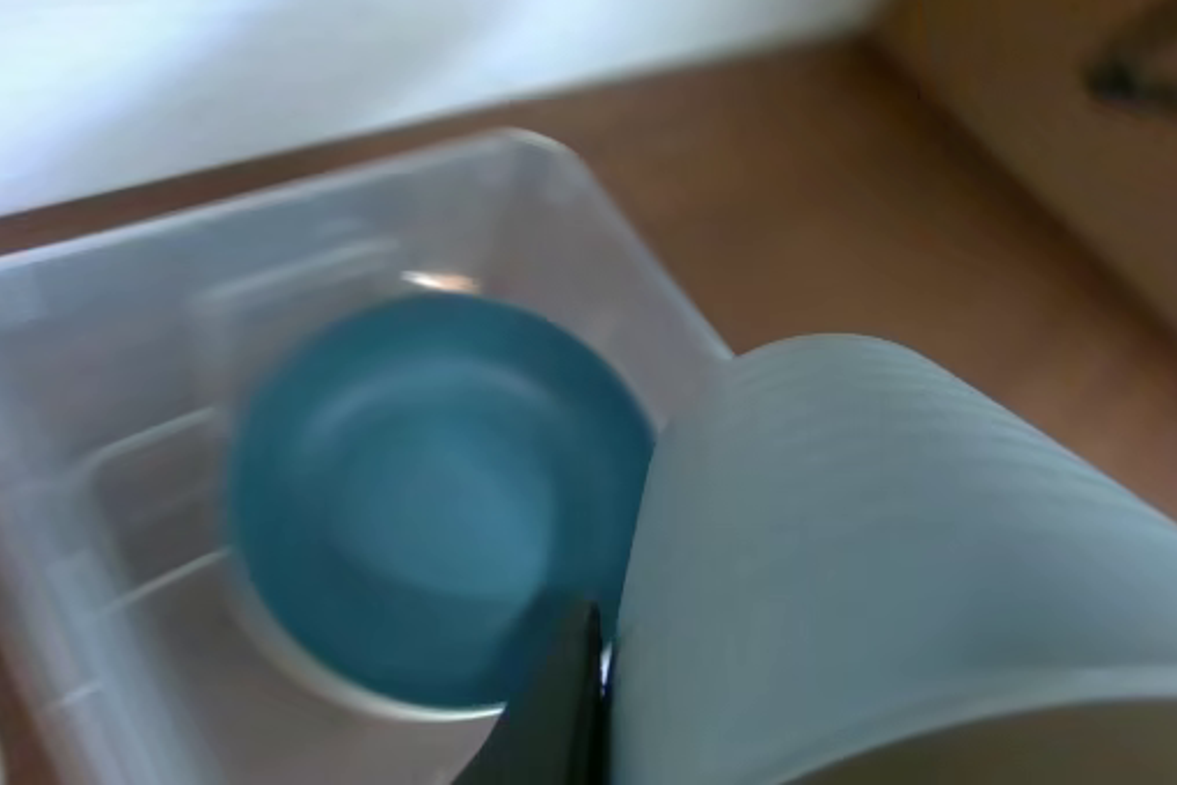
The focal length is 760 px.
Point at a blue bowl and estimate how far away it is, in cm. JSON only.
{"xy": [443, 452], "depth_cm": 39.0}
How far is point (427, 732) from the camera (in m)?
0.348
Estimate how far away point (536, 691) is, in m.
0.068
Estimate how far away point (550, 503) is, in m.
0.393
